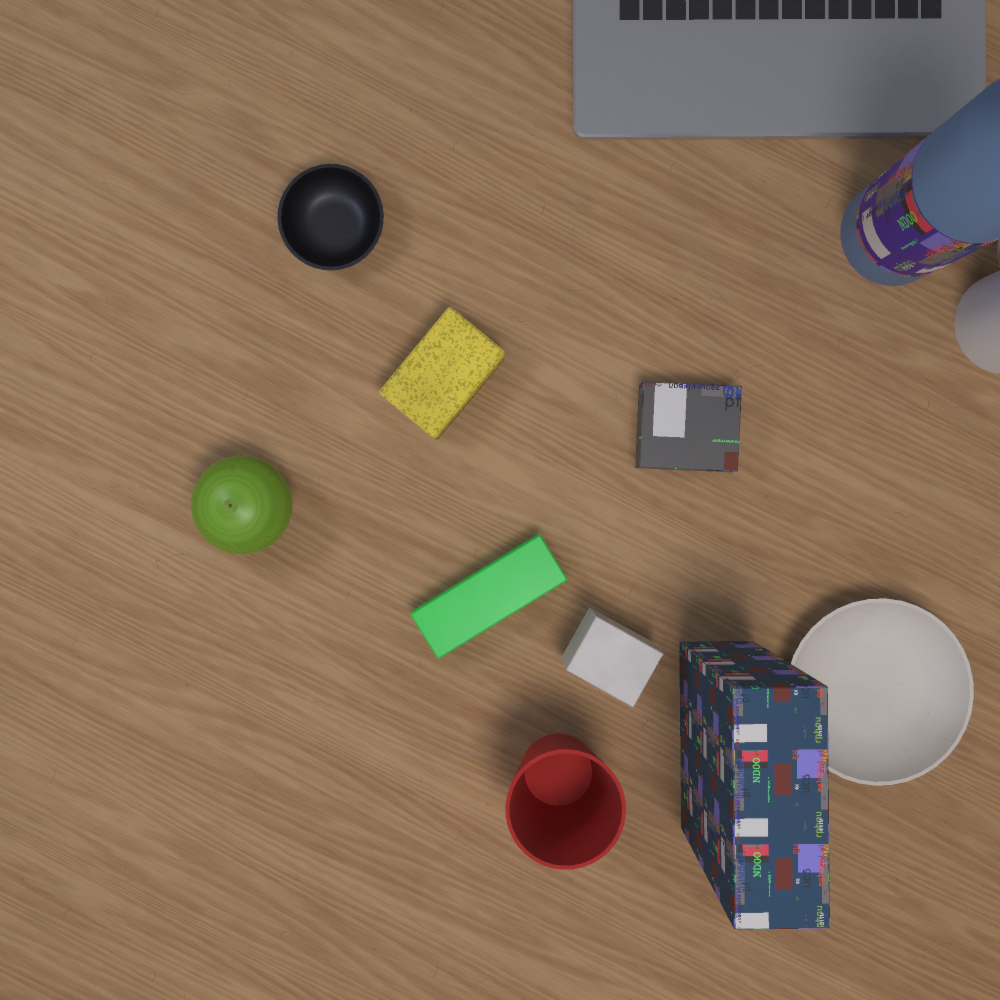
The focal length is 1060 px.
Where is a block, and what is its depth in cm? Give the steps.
Location: (488, 596)
Opposite edges: (423, 635), (553, 556)
Span in the image = √((553 - 423)² + (635 - 556)²) = 152 px
Physical span ≈ 12.4 cm
Distance = focal length · physical span / span in the image = 1060 · 12.4 / 152 = 86.5 cm
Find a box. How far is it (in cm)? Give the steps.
Location: (611, 657)
Opposite edges: (573, 636), (649, 678)
Span in the image = √((649 - 573)² + (678 - 636)²) = 87 px
Physical span ≈ 6.9 cm
Distance = focal length · physical span / span in the image = 1060 · 6.9 / 87 = 84.1 cm
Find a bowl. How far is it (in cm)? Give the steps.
Location: (888, 689)
Opposite edges: (858, 601), (920, 775)
Span in the image = √((920 - 858)² + (775 - 601)²) = 185 px
Physical span ≈ 14.9 cm
Distance = focal length · physical span / span in the image = 1060 · 14.9 / 185 = 85.4 cm
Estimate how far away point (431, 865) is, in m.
0.889
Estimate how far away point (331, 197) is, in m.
0.879
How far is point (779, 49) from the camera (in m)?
0.869
